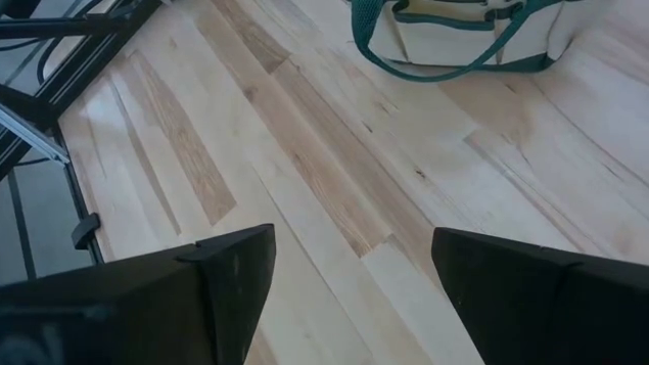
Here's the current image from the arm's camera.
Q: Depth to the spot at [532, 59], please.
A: 296 mm
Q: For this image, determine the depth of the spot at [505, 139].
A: 310 mm
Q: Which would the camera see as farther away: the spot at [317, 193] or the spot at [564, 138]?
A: the spot at [317, 193]
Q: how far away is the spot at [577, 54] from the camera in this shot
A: 302 mm
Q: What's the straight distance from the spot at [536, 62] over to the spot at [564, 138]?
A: 73 mm
